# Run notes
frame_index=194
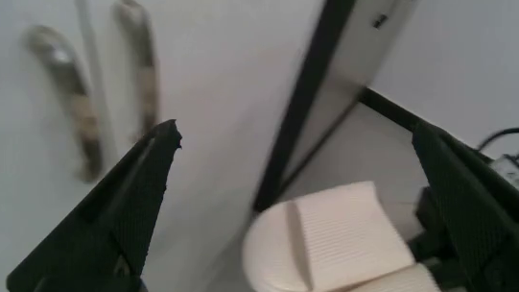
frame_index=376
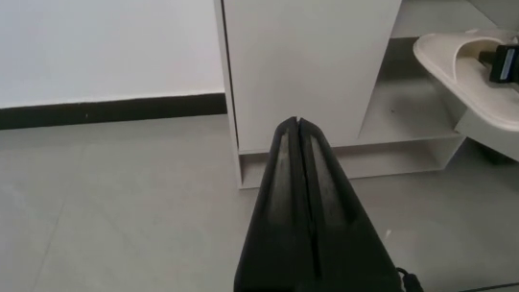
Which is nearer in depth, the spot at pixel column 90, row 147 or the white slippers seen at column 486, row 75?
The white slippers seen at column 486, row 75.

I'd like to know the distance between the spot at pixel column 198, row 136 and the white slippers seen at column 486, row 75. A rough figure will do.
665mm.

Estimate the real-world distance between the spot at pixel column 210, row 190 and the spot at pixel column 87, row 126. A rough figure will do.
406mm.

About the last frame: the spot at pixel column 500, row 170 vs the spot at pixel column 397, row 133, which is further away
The spot at pixel column 500, row 170.

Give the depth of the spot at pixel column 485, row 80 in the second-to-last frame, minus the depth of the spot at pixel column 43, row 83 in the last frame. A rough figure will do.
148mm.

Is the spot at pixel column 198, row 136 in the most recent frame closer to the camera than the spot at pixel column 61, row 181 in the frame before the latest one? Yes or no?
No.

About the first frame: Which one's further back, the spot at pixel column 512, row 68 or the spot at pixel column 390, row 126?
The spot at pixel column 390, row 126.

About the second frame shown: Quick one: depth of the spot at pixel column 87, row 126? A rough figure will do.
879mm.

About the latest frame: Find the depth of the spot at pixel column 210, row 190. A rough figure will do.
774mm.

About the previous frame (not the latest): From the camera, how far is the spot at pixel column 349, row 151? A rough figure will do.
1072mm.

